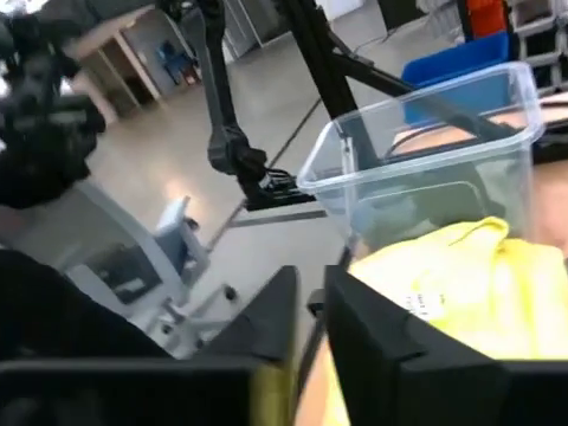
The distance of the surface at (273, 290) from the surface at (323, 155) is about 0.464 m.
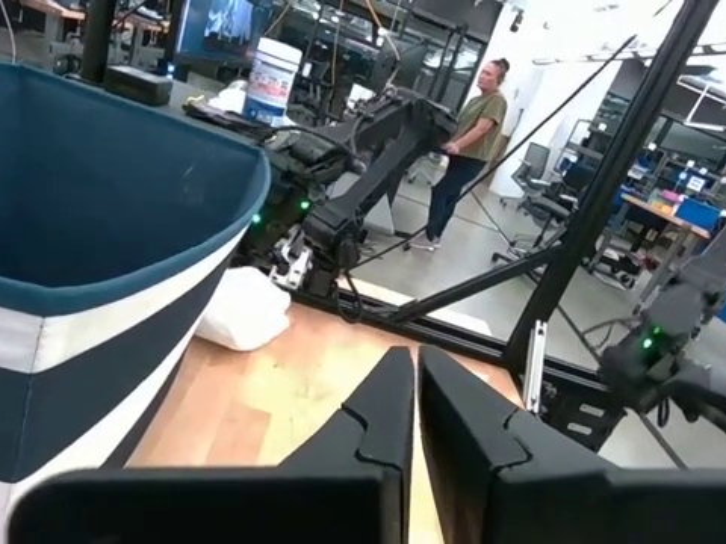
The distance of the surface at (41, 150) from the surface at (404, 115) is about 0.493 m.
